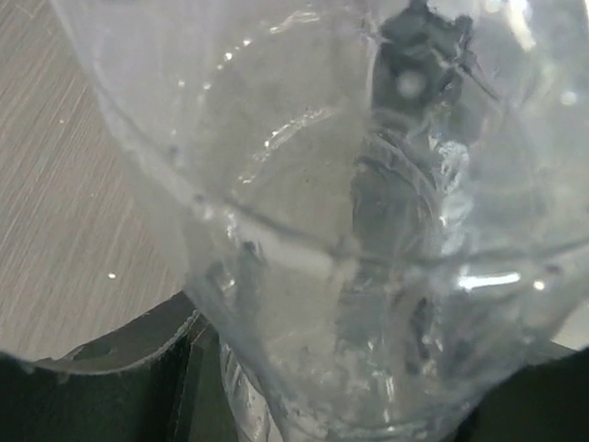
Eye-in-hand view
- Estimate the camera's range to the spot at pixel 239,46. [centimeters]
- 20.4 centimeters.
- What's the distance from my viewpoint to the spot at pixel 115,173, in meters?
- 0.460 meters.
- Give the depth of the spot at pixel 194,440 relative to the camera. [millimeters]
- 85 millimeters.
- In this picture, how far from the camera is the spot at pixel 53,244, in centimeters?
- 41.8 centimeters.
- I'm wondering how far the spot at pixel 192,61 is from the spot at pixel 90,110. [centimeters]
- 33.0 centimeters.
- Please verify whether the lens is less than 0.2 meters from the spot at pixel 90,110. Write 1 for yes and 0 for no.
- 0
